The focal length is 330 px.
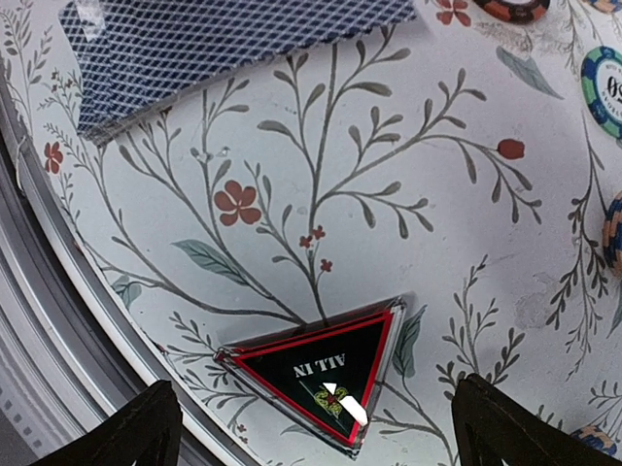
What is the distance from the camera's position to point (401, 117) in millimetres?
100

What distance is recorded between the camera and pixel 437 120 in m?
0.10

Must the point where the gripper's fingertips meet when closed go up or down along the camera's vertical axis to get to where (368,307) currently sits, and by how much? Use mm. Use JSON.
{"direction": "up", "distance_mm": 27}

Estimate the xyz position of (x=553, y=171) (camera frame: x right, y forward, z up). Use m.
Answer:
(0.087, 0.097, 0.022)

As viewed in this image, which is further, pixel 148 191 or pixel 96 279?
pixel 96 279

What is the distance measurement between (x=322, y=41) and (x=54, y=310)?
163 millimetres

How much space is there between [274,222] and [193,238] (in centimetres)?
3.0

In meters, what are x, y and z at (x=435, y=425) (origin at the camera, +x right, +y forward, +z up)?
(0.050, 0.112, -0.079)

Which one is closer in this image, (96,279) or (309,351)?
(309,351)

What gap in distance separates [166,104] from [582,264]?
16.9cm

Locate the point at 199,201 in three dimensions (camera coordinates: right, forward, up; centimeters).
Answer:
(-3.9, 10.9, 1.0)

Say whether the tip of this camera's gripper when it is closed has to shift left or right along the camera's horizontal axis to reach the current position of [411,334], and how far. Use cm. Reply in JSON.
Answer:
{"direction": "right", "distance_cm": 3.3}

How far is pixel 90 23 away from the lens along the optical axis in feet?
0.30

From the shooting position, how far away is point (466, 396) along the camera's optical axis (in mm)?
89

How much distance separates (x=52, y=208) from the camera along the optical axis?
133 millimetres

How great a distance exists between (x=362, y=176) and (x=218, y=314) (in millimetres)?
69

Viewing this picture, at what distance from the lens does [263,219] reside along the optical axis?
0.11 metres

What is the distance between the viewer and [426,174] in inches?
4.01

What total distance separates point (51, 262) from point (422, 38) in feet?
0.63

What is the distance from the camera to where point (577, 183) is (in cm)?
9.6

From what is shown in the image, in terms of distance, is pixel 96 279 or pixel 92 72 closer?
pixel 92 72

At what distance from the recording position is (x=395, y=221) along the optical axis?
104mm

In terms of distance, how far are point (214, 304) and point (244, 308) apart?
0.037 ft

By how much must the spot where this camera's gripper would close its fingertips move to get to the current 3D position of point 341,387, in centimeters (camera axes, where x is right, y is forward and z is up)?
(0.9, 1.4, -0.2)

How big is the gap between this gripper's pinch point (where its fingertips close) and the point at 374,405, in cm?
3.1
